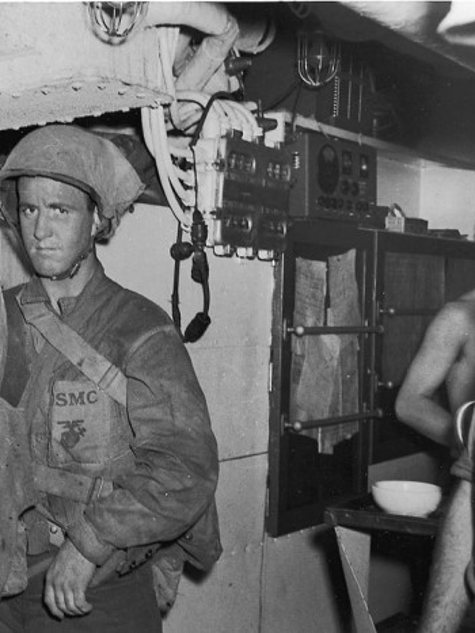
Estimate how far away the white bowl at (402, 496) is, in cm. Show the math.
Endpoints: (371, 493), (441, 499)
Real size ≈ 29.4 cm
Size in the image = √((441 - 371)² + (499 - 493)²) = 70 px
Focal length ≈ 830 px
Distance from the camera = focal length × real size / size in the image = 830 × 29.4 / 70 = 348.6 cm
